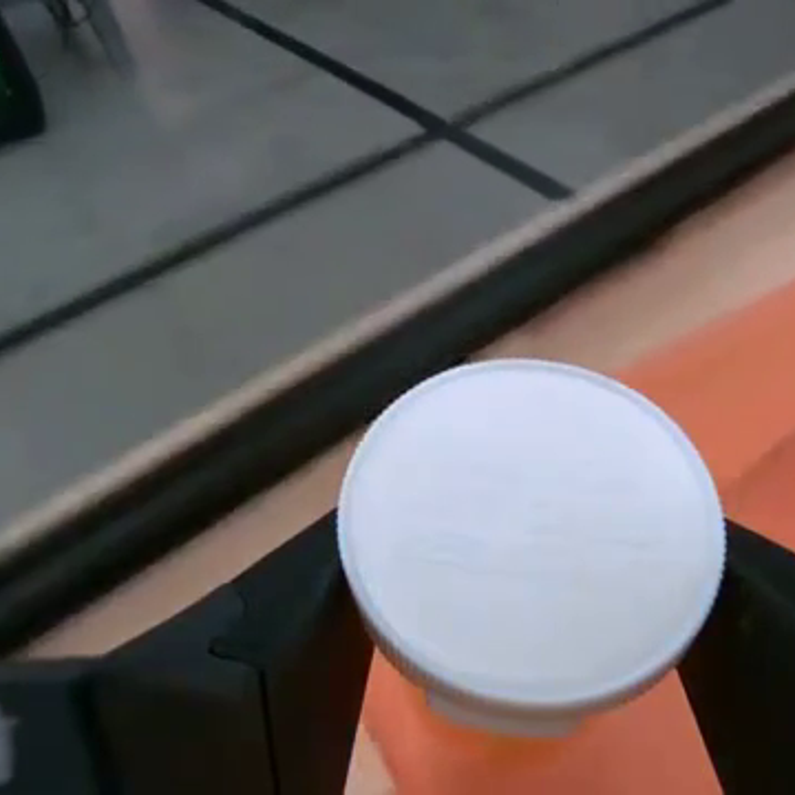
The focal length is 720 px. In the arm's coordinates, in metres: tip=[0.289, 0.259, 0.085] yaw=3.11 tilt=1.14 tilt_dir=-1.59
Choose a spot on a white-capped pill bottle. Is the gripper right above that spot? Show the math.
White-capped pill bottle: pixel (533, 542)
Where the gripper would land: (524, 529)
Gap right in the image: about 0.000 m
Gap up in the image: about -0.017 m
Image right, in the arm's axes = (cos(yaw), sin(yaw)) = (cos(3.11), sin(3.11)) = (-1.000, 0.032)
Image up, in the arm's axes = (-sin(yaw), cos(yaw)) = (-0.032, -1.000)
Move = gap right * image right + gap up * image up = 0.000 * (-1.000, 0.032) + (-0.017) * (-0.032, -1.000) = (0.001, 0.017) m
Goal = tip + move = (0.289, 0.259) + (0.001, 0.017) = (0.290, 0.276) m
Length of the move = sqrt(0.001^2 + 0.017^2) = 0.017 m
Lined up (within 0.02 m)? 0.017 < 0.02, so yes
